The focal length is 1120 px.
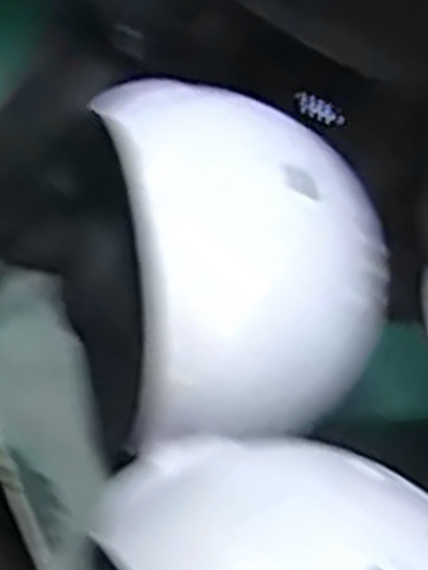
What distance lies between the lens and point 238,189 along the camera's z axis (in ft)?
0.97

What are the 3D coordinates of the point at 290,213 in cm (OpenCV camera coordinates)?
(2.0, -1.9, 29.8)

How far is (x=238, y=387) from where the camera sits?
11.64 inches

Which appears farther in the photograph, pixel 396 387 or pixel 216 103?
pixel 396 387

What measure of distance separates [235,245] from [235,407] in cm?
4.3

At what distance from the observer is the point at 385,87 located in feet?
1.30

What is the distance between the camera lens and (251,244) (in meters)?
0.29

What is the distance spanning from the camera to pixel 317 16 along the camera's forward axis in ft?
1.25

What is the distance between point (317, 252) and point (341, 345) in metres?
0.03

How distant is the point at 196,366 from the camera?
29.1 cm

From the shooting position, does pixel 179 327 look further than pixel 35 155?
No

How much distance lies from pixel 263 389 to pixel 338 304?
1.24 inches

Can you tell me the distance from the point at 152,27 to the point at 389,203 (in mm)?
108

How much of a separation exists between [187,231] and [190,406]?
0.05 metres

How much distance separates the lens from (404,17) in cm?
39.4

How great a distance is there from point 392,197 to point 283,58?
64 mm

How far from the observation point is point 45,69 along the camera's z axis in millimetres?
399

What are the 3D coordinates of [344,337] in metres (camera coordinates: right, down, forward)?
(0.035, 0.014, 0.312)

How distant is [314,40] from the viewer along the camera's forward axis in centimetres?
38.1

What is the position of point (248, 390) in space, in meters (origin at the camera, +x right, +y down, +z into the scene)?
(0.009, 0.028, 0.297)
